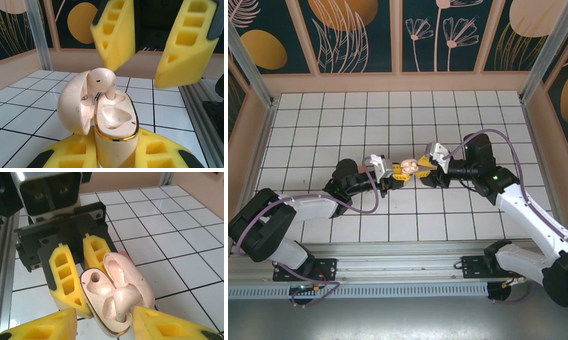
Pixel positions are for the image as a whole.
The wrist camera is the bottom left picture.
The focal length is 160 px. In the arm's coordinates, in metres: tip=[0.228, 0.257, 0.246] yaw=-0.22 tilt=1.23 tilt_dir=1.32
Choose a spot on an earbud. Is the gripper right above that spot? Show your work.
Earbud: pixel (124, 299)
Going straight down, the gripper lands at: (102, 327)
Gap right in the image: about 0.012 m
Gap up in the image: about 0.010 m
Image right, in the arm's axes = (cos(yaw), sin(yaw)) = (cos(-0.22), sin(-0.22)) = (0.976, -0.218)
Image up, in the arm's axes = (-sin(yaw), cos(yaw)) = (0.218, 0.976)
Move = gap right * image right + gap up * image up = 0.012 * (0.976, -0.218) + 0.010 * (0.218, 0.976) = (0.014, 0.007) m
Goal = tip + move = (0.228, 0.257) + (0.014, 0.007) = (0.242, 0.264) m
Length of the move = sqrt(0.014^2 + 0.007^2) = 0.016 m
Lined up (within 0.02 m)? 0.016 < 0.02, so yes
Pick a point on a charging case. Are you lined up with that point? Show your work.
Charging case: pixel (97, 291)
Going straight down, the gripper lands at: (102, 327)
Gap right in the image: about -0.004 m
Gap up in the image: about 0.025 m
Image right, in the arm's axes = (cos(yaw), sin(yaw)) = (cos(-0.22), sin(-0.22)) = (0.976, -0.218)
Image up, in the arm's axes = (-sin(yaw), cos(yaw)) = (0.218, 0.976)
Move = gap right * image right + gap up * image up = -0.004 * (0.976, -0.218) + 0.025 * (0.218, 0.976) = (0.002, 0.025) m
Goal = tip + move = (0.228, 0.257) + (0.002, 0.025) = (0.230, 0.282) m
Length of the move = sqrt(0.002^2 + 0.025^2) = 0.025 m
Lined up (within 0.02 m)? 0.025 >= 0.02, so no
